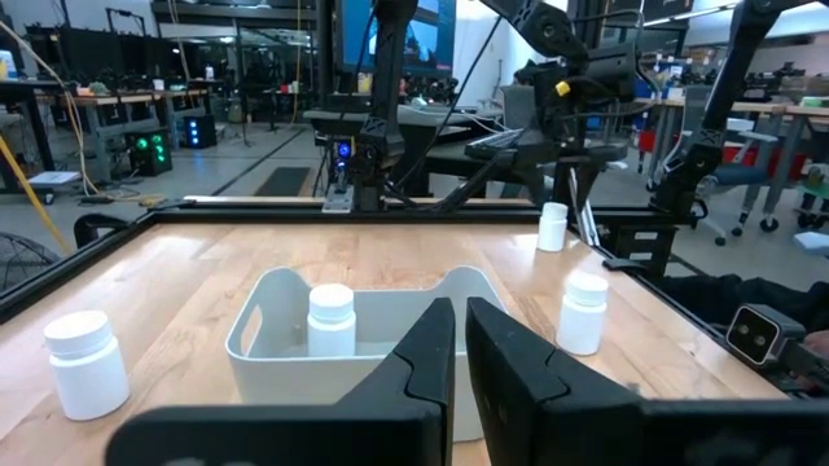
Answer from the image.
If this photo were flipped top to bottom, would the white-capped bottle @ (579, 317) appear to the left or right of the white bottle @ (82, 342)? right
Were this image turned on its side clockwise, would the cap @ (586, 289) be shown above or below the white bottle @ (82, 342)? below
Which side of the image, right or left, is farther from the cap @ (586, 289)? left
